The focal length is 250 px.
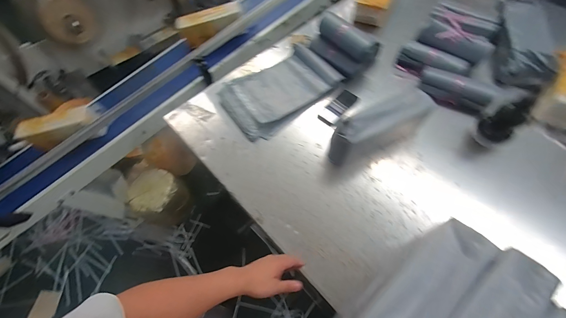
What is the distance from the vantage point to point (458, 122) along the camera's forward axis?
0.869 metres

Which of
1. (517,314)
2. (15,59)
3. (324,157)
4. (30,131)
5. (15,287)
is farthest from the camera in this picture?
(15,59)

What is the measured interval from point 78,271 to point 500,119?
7.033 ft

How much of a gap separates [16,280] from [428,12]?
256.7 centimetres

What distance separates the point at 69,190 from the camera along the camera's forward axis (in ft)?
3.801

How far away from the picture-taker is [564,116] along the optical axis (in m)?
0.811

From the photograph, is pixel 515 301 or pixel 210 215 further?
pixel 210 215

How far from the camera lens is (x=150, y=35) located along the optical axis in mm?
2185

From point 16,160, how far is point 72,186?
0.367 m

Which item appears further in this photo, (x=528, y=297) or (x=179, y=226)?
(x=179, y=226)

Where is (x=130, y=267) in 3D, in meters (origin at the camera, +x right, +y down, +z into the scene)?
(-0.905, 0.644, 1.486)

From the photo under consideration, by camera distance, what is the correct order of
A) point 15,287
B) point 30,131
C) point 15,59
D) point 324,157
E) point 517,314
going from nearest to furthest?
point 517,314
point 324,157
point 30,131
point 15,287
point 15,59

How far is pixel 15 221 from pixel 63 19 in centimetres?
136.9

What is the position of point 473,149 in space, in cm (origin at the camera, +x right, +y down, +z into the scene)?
(64.6, -3.3, 85.2)

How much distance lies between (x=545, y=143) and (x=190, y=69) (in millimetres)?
1428

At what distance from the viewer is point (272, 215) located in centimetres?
74.2

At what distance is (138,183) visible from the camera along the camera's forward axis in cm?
139.9

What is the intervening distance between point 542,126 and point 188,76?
1431 mm

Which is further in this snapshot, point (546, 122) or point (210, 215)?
point (210, 215)

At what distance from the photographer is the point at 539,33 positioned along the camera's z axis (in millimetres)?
941

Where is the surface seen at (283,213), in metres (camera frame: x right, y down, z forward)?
(0.002, 0.162, 0.742)

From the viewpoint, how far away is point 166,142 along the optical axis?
1408mm

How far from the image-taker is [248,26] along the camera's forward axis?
1.326m
